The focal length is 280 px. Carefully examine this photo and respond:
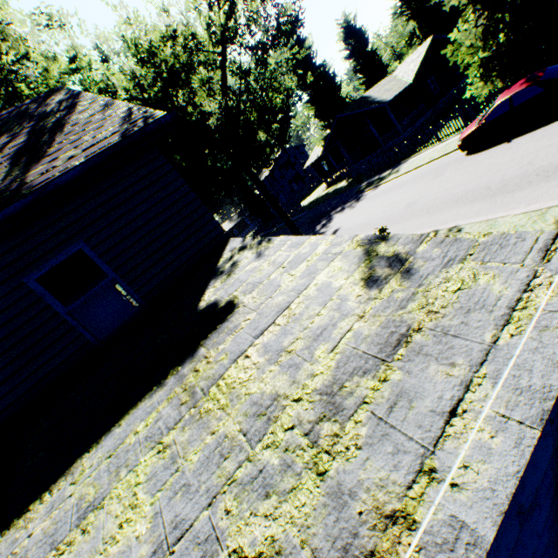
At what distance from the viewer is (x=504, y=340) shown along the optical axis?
129cm

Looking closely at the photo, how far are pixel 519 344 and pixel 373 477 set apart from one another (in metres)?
0.86

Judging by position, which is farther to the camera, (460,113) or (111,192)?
(460,113)

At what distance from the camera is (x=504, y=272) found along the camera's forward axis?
157 centimetres

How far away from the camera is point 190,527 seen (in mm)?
1413

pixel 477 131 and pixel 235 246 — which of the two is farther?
pixel 477 131

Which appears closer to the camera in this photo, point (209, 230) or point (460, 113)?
point (209, 230)

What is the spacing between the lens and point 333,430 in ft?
4.59

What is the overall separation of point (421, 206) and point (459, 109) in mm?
10124

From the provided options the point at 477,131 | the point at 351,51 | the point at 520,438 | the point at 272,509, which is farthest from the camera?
the point at 351,51

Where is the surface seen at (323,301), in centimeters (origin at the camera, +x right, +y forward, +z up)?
(36, 230, -18)

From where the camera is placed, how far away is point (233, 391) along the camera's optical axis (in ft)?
6.68

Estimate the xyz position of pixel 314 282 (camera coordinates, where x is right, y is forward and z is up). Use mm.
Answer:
(329, 2602, -37)

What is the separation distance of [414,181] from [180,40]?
13.7 meters

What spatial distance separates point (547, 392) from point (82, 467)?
316 cm

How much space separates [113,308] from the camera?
534 inches

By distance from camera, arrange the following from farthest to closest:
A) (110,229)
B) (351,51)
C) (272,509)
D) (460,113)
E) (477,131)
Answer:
(351,51)
(460,113)
(477,131)
(110,229)
(272,509)

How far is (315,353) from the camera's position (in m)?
1.88

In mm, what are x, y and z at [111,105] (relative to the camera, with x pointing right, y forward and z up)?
(-3809, 6332, 3948)

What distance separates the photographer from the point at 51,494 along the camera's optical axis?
2273 mm

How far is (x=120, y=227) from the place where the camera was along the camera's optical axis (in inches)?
197

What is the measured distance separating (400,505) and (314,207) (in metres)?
36.5

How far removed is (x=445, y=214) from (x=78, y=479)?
12.3m
